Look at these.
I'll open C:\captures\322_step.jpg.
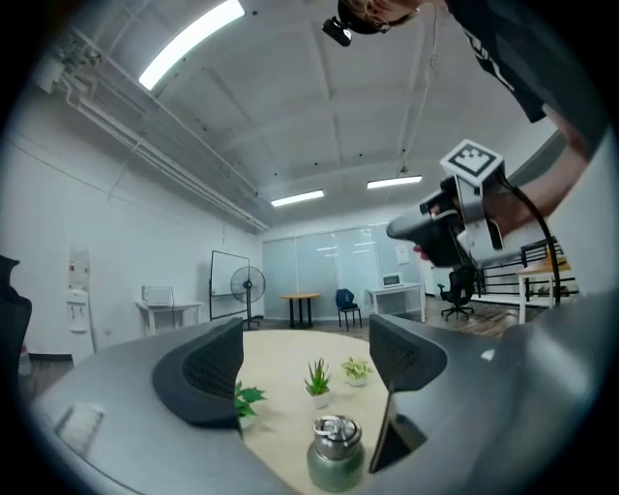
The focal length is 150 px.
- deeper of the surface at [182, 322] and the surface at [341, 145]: the surface at [341, 145]
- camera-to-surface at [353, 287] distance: 345 centimetres
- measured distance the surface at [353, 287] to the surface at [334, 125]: 351 centimetres
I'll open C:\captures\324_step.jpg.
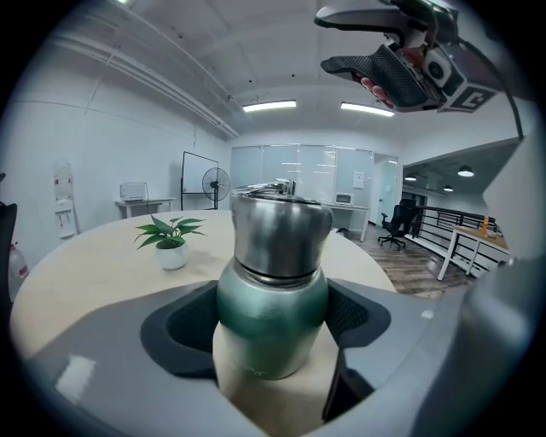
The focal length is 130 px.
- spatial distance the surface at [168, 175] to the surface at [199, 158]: 79 centimetres
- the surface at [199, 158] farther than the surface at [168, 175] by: 43 centimetres
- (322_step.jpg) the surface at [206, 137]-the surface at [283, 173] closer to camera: the surface at [206, 137]
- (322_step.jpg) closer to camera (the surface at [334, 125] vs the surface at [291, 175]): the surface at [334, 125]
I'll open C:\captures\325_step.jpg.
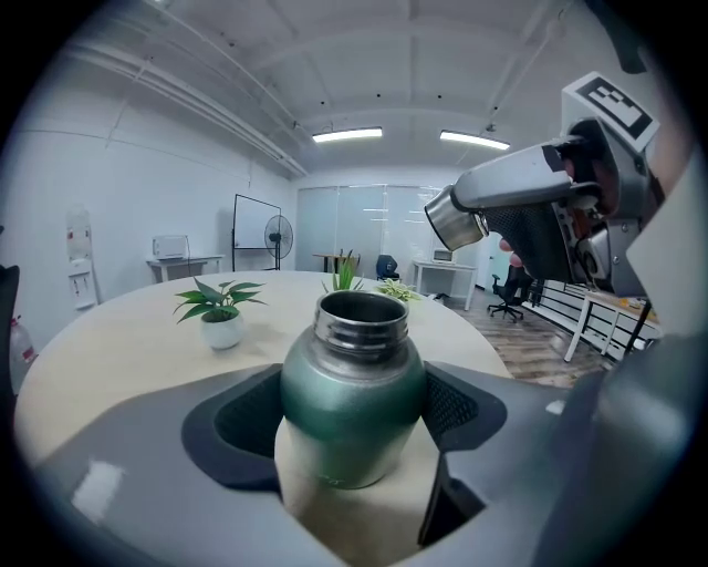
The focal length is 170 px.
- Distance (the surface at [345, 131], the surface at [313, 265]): 285 centimetres
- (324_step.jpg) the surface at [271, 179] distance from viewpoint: 366 centimetres
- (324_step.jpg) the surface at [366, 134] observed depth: 280 centimetres
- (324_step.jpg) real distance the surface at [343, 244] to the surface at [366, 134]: 425 centimetres
